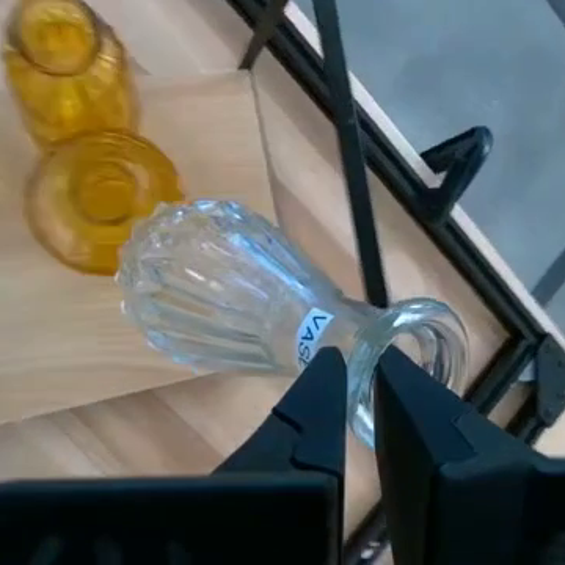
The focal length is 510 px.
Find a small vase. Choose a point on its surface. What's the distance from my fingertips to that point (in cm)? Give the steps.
Where the fingertips would meet: pixel (357, 371), depth ≈ 10.9 cm
Small vase: pixel (69, 79), depth ≈ 22.5 cm
Ahead = object depth - fingertip depth = 22.5 - 10.9 = 11.6 cm
Right of the fingertips ≈ -11.6 cm
Down from the fingertips ≈ -10.9 cm
Distance = √(ahead² + right² + down²) = √(11.6² + (-11.6)² + (-10.9)²) = 19.7 cm
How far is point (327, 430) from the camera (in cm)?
6.9
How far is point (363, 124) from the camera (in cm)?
40.8
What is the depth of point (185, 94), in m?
0.335
